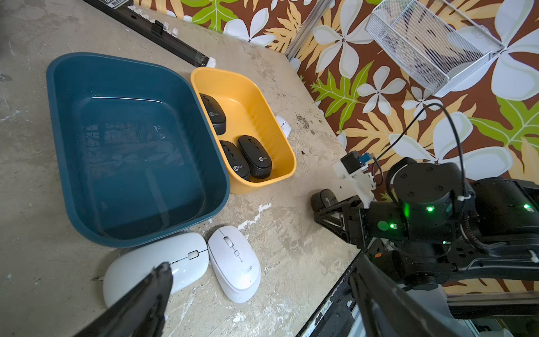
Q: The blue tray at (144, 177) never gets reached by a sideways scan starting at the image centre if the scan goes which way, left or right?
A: right
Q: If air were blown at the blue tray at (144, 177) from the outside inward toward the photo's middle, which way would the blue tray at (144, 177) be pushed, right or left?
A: right
